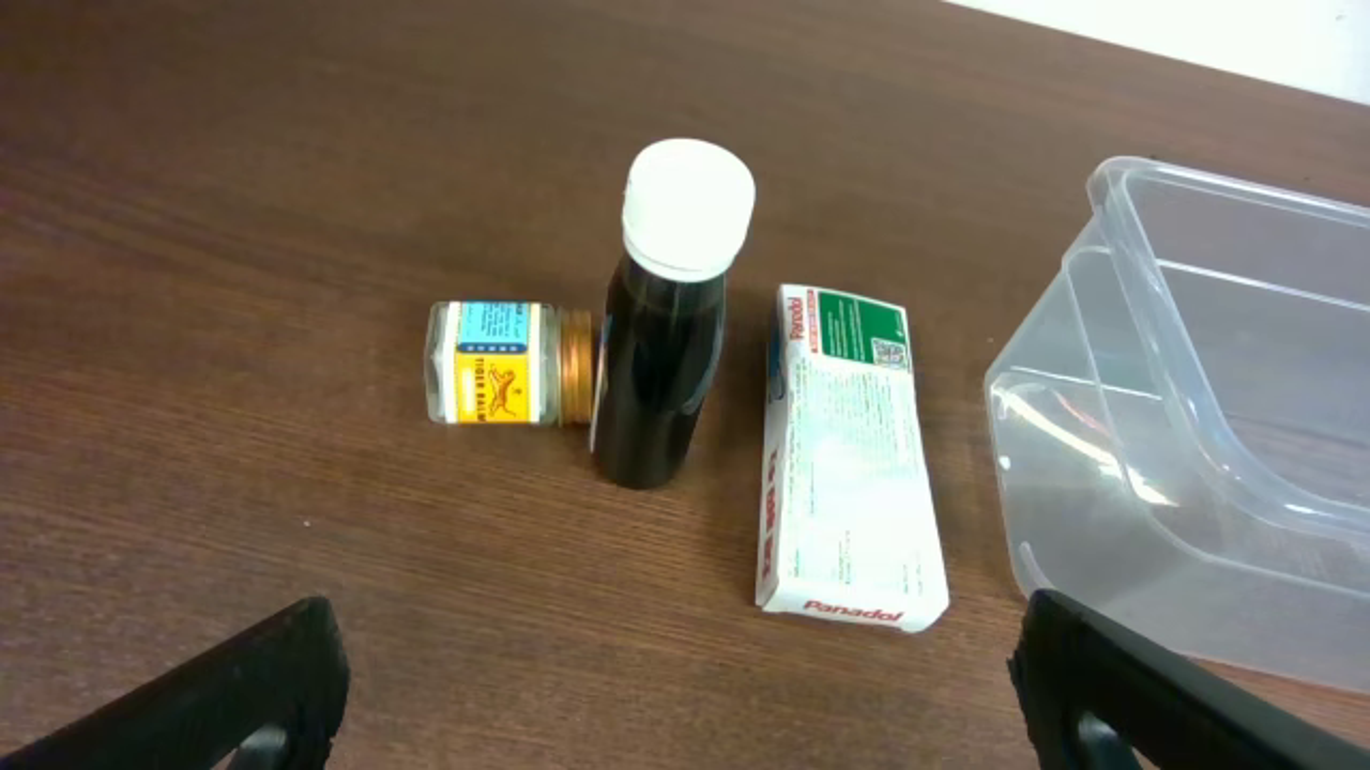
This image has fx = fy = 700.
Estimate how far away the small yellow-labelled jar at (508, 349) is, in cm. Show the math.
Physical size ≈ 3.8 cm
Edges: (508, 302), (508, 422)
Size in the image = 422 - 302 = 120 px
Distance = focal length × physical size / size in the image = 700 × 3.8 / 120 = 22.2 cm
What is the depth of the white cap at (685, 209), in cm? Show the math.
Physical size ≈ 3.4 cm
Edges: (668, 279), (703, 142)
Size in the image = √((703 - 668)² + (279 - 142)²) = 141 px
Distance = focal length × physical size / size in the image = 700 × 3.4 / 141 = 16.9 cm
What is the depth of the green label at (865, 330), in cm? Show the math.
Physical size ≈ 3.3 cm
Edges: (820, 324), (905, 337)
Size in the image = √((905 - 820)² + (337 - 324)²) = 86 px
Distance = focal length × physical size / size in the image = 700 × 3.3 / 86 = 26.9 cm
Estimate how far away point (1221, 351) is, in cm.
27.9
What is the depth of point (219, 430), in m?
0.221
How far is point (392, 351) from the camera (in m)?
0.251
